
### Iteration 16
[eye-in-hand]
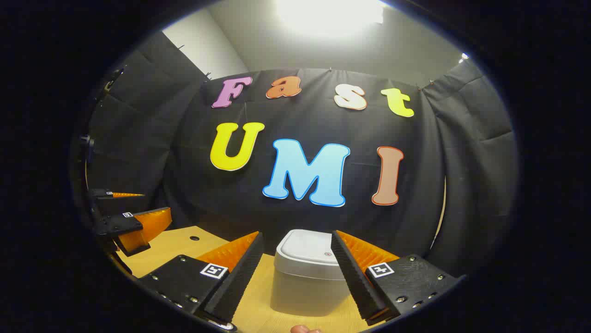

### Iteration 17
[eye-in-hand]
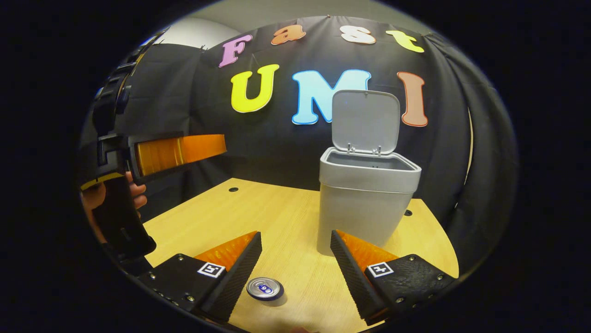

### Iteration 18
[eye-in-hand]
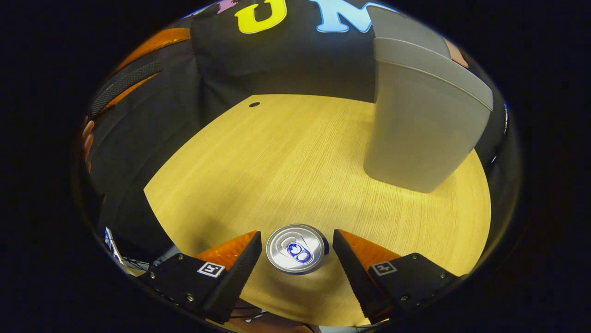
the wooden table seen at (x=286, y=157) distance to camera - 0.328 m
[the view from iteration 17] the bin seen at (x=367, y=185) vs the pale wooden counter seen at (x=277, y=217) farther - the pale wooden counter
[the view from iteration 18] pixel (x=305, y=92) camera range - 0.568 m
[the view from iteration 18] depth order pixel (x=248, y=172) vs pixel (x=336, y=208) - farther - pixel (x=248, y=172)
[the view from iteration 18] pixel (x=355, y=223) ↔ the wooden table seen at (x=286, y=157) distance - 0.212 m
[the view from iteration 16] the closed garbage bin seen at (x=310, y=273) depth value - 0.193 m
